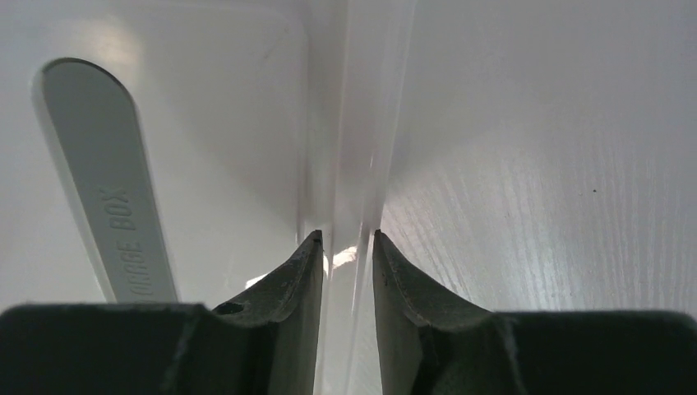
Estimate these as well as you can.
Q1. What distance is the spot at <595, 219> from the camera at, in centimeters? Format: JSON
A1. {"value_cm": 15.8}

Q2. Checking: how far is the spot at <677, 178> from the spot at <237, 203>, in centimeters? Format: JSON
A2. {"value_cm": 18.7}

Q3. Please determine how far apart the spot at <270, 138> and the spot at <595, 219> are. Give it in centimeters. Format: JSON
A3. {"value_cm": 14.7}

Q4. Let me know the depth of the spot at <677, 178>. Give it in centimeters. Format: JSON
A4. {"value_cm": 14.6}

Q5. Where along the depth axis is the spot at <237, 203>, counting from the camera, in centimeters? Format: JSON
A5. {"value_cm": 15.7}

